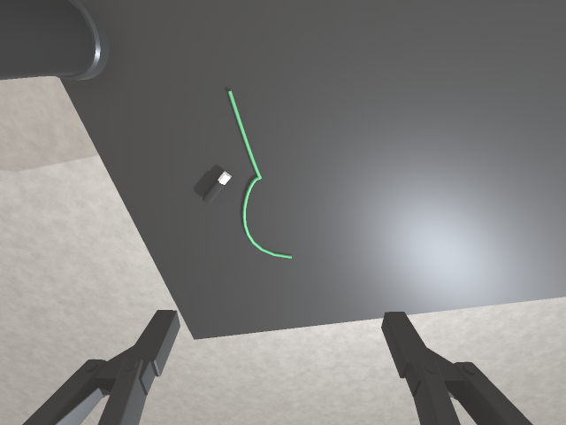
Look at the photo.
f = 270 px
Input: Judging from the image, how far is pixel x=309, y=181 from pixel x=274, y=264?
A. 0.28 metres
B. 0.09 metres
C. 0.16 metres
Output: C
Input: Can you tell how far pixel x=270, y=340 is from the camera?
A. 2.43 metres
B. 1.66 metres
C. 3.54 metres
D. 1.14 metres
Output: B
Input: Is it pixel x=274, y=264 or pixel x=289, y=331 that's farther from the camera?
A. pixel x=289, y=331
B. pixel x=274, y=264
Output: A
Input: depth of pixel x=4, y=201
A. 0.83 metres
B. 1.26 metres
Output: B
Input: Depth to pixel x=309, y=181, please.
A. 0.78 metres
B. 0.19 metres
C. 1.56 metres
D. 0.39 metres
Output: D
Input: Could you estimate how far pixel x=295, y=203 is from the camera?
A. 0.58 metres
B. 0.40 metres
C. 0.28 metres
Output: B
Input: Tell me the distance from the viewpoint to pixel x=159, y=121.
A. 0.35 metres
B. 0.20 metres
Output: A
